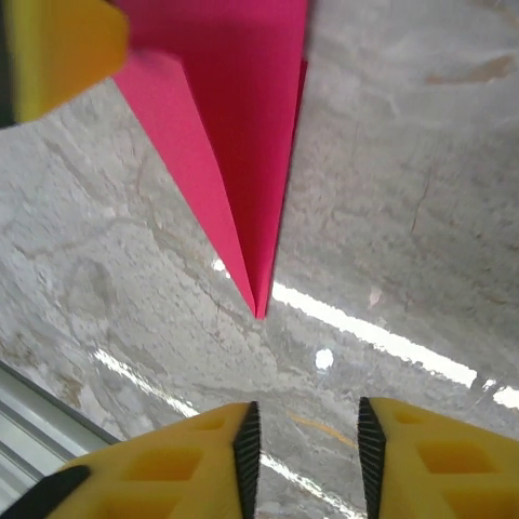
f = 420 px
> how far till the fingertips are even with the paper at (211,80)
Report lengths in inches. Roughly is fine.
3
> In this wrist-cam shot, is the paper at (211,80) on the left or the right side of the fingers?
left
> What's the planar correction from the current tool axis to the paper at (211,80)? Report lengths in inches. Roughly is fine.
left by 1, then up by 3
